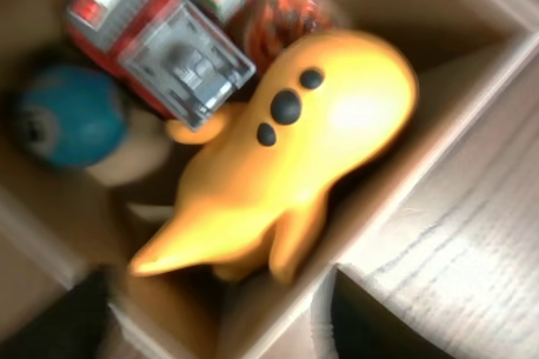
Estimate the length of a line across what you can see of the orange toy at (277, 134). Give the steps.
Physical size ≈ 13.4 cm
Endpoints: (183, 266), (351, 32)
Size in pixels = sqrt((351 - 183)^2 + (266 - 32)^2) = 288 px
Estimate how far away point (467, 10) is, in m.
0.15
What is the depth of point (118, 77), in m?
0.21
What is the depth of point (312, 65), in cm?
15.3
